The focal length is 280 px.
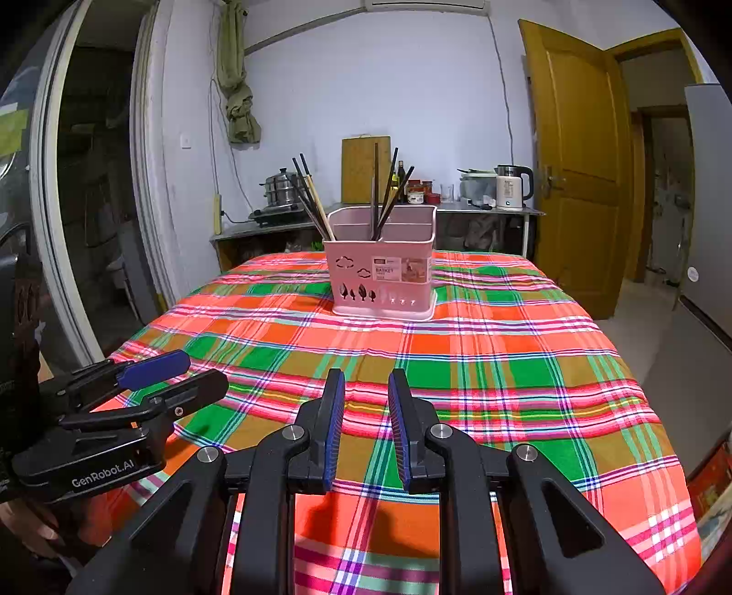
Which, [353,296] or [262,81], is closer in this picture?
[353,296]

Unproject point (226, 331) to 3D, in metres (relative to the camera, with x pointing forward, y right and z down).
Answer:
(0.372, -0.199, 0.035)

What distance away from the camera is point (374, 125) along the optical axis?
150.5 centimetres

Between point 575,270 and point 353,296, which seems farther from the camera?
point 575,270

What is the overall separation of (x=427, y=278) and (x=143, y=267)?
6.473 feet

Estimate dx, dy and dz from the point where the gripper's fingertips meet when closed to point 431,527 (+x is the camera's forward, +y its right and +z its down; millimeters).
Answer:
(4, 41, 102)

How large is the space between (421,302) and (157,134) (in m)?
1.477

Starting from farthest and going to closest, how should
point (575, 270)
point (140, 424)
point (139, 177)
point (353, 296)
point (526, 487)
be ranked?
1. point (575, 270)
2. point (139, 177)
3. point (353, 296)
4. point (140, 424)
5. point (526, 487)

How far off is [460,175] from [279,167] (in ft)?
3.893

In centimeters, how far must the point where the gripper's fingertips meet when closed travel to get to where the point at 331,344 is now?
21.1

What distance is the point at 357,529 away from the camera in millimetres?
138

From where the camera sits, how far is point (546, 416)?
19.6 centimetres

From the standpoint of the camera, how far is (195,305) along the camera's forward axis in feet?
1.551

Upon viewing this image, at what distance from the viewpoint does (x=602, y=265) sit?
4.387 feet

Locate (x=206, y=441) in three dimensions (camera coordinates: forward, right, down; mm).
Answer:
(204, -142, 121)

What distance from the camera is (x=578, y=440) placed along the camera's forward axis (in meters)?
0.163

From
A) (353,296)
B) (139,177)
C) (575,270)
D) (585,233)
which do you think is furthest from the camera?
(575,270)

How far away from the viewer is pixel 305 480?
62 mm

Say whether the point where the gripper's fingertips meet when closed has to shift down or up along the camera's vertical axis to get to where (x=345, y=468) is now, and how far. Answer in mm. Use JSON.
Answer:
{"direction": "down", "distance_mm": 83}

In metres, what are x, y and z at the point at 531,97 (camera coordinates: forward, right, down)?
(1.231, 1.119, -1.402)

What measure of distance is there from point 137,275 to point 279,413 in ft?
6.786

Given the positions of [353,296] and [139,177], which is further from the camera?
[139,177]

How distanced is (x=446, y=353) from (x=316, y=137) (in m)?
1.761

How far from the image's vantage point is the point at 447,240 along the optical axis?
1649 millimetres

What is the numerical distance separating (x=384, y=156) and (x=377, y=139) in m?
0.125

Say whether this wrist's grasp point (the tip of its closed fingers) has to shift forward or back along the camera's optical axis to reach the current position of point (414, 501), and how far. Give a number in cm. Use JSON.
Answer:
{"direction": "forward", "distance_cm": 2.4}

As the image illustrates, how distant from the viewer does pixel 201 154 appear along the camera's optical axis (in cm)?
122.4
